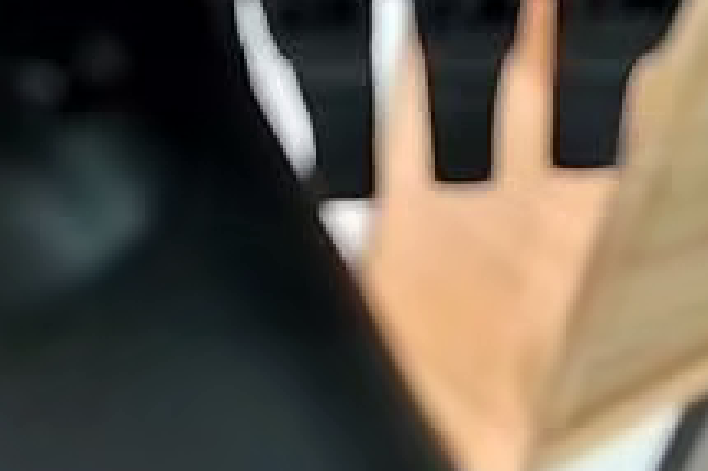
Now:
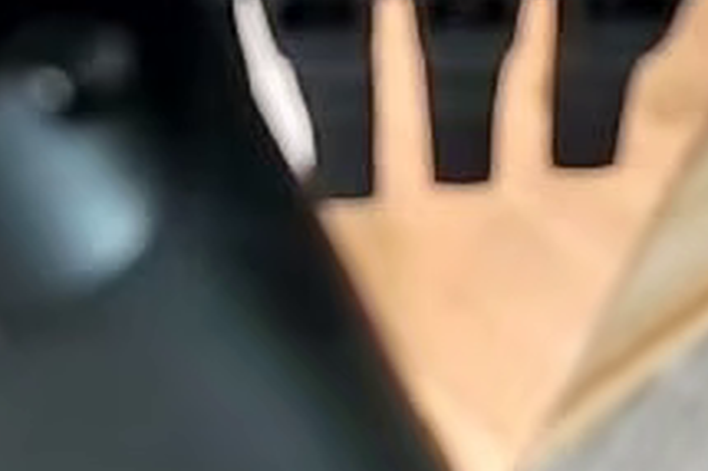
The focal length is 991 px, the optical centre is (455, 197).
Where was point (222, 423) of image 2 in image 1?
on the gripper
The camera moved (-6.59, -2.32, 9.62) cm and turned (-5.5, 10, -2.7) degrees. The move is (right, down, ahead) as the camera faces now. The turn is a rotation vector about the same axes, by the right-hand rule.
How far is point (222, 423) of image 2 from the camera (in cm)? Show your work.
Match in image 1: it moves with the camera, so can't triangulate
Depth ≈ 7.0 cm
